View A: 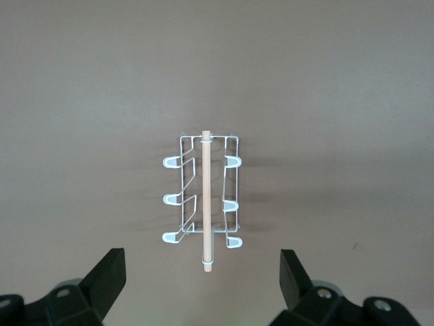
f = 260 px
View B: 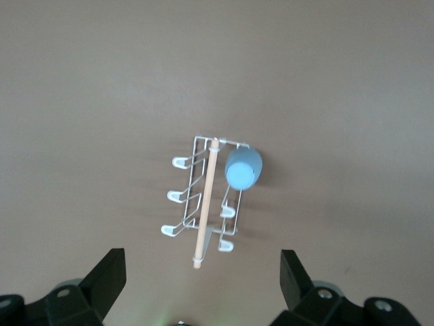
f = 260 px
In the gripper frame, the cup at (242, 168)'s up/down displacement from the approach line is 2.9 cm up.
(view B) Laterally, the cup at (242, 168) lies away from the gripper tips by 5.2 cm right.
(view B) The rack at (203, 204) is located 32.2 cm from the end effector's fingertips.
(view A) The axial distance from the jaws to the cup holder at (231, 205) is 30.4 cm.
